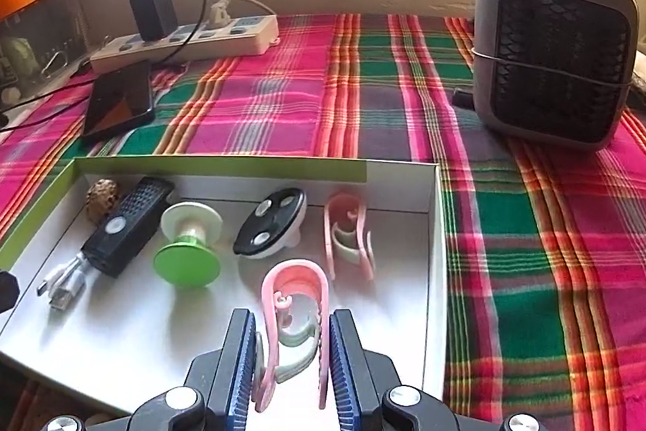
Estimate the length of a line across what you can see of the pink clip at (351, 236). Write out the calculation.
True span ≈ 2.3 cm
Opposite edges: (324, 239), (370, 235)
Apparent span = √((370 − 324)² + (239 − 235)²) = 46 px
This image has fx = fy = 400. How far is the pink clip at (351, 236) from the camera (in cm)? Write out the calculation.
Distance from the camera = focal length × true span ÷ apparent span = 400 × 2.3 ÷ 46 = 20.0 cm
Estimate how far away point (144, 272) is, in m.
0.212
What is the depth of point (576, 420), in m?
0.120
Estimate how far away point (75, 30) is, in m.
0.545
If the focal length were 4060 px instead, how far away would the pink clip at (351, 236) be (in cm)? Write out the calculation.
Distance from the camera = focal length × true span ÷ apparent span = 4060 × 2.3 ÷ 46 = 203.0 cm
